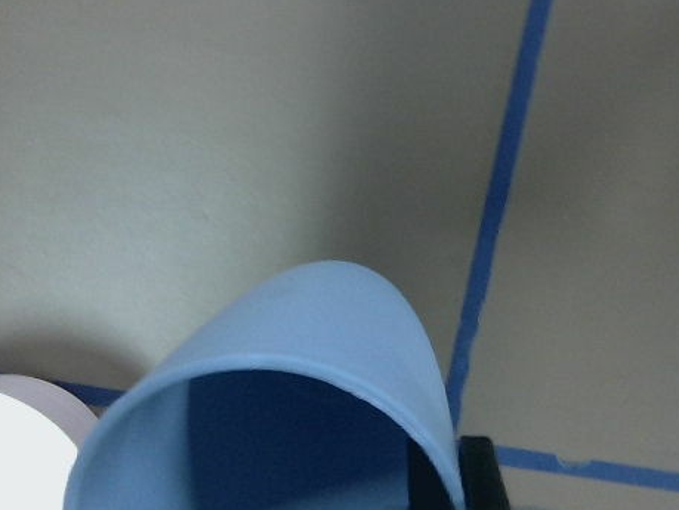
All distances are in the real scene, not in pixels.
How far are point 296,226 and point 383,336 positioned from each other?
13.8 cm

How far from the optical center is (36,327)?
0.317 metres

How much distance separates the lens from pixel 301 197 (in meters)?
0.295

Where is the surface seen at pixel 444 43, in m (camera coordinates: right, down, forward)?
(0.043, -0.087, 0.276)

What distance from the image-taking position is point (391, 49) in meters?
0.278

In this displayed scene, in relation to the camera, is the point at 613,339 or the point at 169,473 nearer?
the point at 169,473

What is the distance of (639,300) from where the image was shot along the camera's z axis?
289 mm

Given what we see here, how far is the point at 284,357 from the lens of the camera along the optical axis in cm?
12.8

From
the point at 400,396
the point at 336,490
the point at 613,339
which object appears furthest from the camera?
the point at 613,339

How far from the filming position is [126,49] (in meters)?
0.289

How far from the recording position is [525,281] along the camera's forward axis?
0.292 m

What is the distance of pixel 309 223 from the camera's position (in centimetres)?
29.6

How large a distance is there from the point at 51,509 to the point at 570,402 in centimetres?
24.0

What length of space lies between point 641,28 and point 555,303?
0.120 meters

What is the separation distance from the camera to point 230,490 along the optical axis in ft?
0.631

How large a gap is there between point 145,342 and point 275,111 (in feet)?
0.388

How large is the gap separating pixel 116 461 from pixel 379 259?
16.0 centimetres

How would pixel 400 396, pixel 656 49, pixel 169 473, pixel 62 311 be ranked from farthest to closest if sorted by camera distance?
pixel 62 311
pixel 656 49
pixel 169 473
pixel 400 396

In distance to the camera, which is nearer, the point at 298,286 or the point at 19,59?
the point at 298,286

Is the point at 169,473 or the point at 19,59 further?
the point at 19,59

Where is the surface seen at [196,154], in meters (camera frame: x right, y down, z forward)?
(-0.061, -0.043, 0.296)

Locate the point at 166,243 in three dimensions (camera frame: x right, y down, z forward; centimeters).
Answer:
(-7.5, -0.5, 30.5)

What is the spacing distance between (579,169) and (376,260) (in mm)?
95
